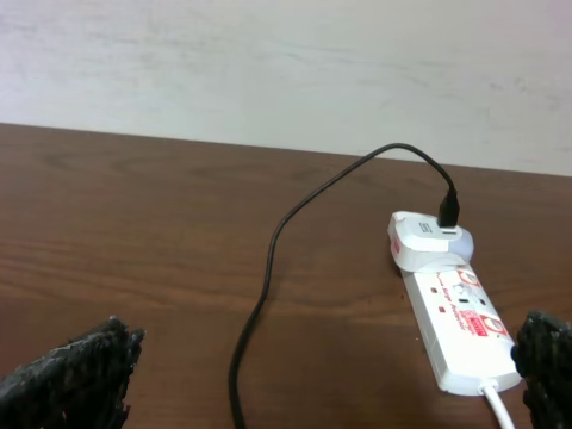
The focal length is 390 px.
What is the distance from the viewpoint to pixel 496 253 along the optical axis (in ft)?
1.356

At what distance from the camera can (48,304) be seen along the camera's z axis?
324 millimetres

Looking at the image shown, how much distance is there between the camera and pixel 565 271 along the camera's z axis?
39.2 centimetres

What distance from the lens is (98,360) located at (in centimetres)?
8.1

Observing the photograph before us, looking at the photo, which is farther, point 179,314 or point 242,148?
point 242,148

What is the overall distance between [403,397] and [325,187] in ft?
0.900

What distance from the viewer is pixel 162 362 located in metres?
0.283

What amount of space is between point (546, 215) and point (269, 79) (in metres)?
0.425

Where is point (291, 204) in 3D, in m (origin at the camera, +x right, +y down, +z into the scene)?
(0.008, -0.013, 0.478)

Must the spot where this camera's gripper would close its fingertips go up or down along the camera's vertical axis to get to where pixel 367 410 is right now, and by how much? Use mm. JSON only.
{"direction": "down", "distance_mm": 98}

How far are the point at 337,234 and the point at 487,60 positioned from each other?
0.341m

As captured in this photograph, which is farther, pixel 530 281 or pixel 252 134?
pixel 252 134

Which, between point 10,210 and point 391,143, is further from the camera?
point 391,143

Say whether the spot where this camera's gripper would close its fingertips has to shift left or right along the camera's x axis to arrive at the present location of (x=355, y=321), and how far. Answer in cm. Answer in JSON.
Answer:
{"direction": "right", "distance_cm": 5.2}

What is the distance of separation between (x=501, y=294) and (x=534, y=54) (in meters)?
0.366

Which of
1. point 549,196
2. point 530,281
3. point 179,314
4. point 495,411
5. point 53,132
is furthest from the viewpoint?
point 53,132

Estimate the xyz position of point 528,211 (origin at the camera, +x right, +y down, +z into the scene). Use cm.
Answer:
(32.9, -0.4, 49.8)

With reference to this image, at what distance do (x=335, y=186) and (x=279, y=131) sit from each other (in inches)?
5.49

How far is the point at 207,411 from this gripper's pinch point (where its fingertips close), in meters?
0.192

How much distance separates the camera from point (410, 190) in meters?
0.529

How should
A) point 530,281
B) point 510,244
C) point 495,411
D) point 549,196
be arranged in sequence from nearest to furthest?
point 495,411 → point 530,281 → point 510,244 → point 549,196

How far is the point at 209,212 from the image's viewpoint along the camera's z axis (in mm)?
451

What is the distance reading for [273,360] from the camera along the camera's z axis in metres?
0.288

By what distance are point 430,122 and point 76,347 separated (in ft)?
1.917

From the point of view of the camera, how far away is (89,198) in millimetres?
461

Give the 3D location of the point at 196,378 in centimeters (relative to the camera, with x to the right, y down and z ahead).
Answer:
(-6.2, 11.3, 27.2)

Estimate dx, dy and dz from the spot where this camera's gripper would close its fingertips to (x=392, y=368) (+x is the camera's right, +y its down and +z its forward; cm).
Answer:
(7.4, 8.2, 19.1)
